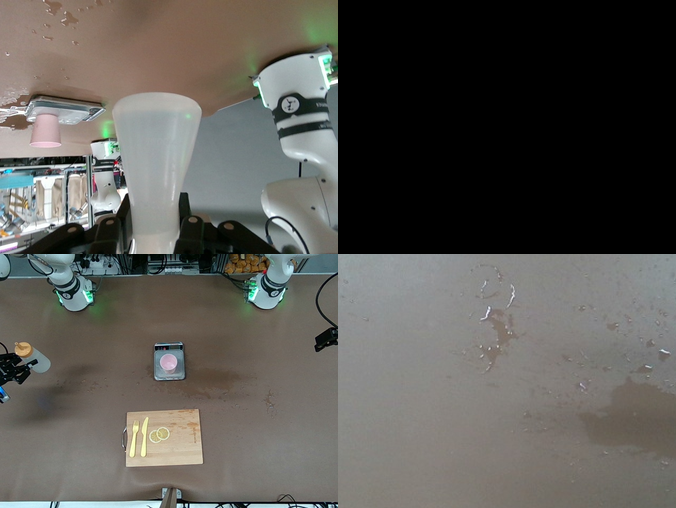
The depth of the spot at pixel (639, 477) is 619 mm.
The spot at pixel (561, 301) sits 566 mm from the camera.
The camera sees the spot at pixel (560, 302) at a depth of 567 mm.
